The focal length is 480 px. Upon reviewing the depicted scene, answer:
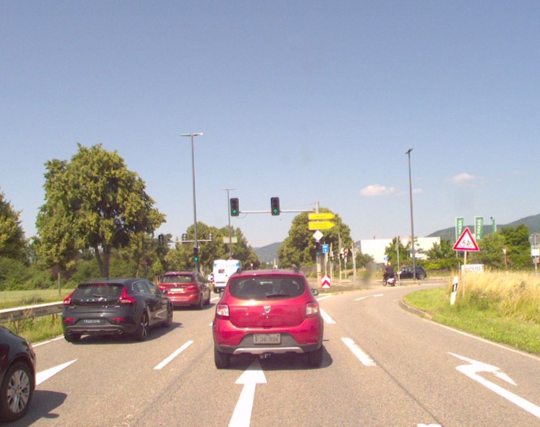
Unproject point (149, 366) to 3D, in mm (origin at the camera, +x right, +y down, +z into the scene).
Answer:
(-1961, 2454, 7609)

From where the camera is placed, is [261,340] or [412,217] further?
[412,217]

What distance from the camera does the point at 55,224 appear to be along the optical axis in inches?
1846

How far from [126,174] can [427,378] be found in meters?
52.8

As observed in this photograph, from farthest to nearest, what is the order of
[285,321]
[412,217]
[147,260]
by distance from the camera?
1. [147,260]
2. [412,217]
3. [285,321]

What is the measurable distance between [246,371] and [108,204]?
5080 centimetres

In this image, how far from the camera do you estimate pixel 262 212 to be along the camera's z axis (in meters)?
37.7

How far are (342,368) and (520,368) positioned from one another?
260 cm

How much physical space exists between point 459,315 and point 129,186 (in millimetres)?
50624

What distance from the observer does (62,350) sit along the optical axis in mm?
9326

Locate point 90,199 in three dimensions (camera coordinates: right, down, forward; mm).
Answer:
(-20137, -1393, 54486)

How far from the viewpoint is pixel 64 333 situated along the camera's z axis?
1196 cm

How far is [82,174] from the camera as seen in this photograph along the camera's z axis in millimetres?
53614

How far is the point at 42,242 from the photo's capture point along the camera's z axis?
56757 mm

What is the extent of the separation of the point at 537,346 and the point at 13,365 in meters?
8.27

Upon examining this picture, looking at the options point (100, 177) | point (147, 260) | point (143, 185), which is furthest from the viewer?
point (147, 260)

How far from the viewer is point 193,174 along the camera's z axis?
38407 millimetres

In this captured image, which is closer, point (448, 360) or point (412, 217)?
point (448, 360)

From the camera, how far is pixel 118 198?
54.6 m

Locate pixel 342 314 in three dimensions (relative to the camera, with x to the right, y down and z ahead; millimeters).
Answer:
(2373, 3318, 15581)

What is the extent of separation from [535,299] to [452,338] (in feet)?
15.1

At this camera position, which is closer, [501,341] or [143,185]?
[501,341]

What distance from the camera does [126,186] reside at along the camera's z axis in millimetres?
57535
